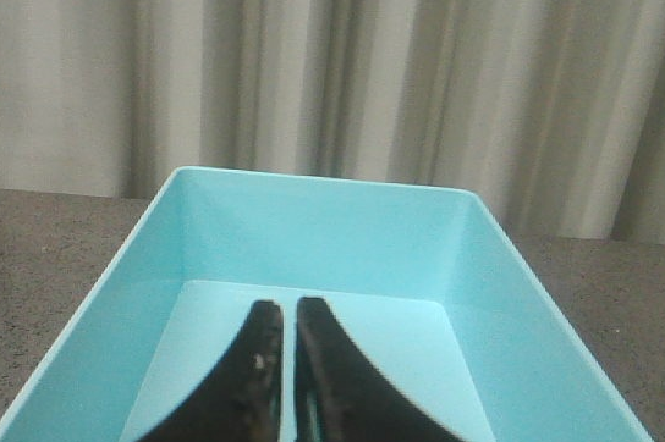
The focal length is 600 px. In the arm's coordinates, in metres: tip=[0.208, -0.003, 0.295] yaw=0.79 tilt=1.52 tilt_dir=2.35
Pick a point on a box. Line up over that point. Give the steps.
Box: pixel (416, 268)
Spot straight below the gripper: below the image
Offset right in the image: about 0.136 m
Offset up in the image: about 0.339 m
Image right, in the arm's axes = (cos(yaw), sin(yaw)) = (cos(0.79), sin(0.79)) = (0.704, 0.710)
Image up, in the arm's axes = (-sin(yaw), cos(yaw)) = (-0.710, 0.704)
Move = offset right * image right + offset up * image up = 0.136 * (0.704, 0.710) + 0.339 * (-0.710, 0.704) = (-0.145, 0.335) m
New position = tip + move = (0.208, -0.003) + (-0.145, 0.335) = (0.063, 0.332) m
Distance to move = sqrt((-0.145)^2 + 0.335^2) = 0.365 m
Lined up before moving (within 0.02 m)? 0.365 >= 0.02, so no
